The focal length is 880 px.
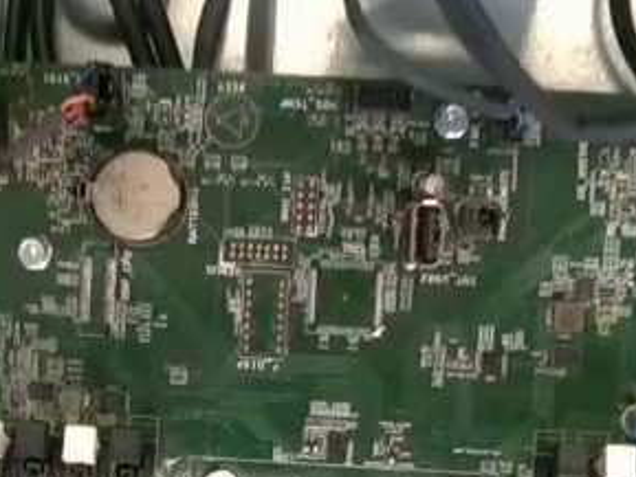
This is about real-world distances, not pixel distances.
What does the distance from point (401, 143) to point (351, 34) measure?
3.4 cm

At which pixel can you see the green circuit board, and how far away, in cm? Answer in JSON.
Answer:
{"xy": [329, 291], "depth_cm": 20.1}

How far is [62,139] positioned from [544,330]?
120mm

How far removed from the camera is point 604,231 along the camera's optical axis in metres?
0.202

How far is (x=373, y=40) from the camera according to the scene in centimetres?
21.6

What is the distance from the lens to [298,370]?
0.658ft

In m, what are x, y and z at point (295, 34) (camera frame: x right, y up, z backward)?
(-0.005, 0.051, -0.217)

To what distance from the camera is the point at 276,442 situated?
0.656ft

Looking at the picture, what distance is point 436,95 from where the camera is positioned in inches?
7.99

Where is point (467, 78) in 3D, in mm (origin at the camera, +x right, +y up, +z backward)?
(36, 39, -212)

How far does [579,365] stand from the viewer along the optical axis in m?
0.201

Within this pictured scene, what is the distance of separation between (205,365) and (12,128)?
7.1cm

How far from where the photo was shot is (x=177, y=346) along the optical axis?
7.89 inches

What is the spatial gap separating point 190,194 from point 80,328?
0.040 meters

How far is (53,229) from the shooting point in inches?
7.91

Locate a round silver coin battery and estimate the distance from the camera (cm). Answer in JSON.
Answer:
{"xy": [135, 194], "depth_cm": 19.5}
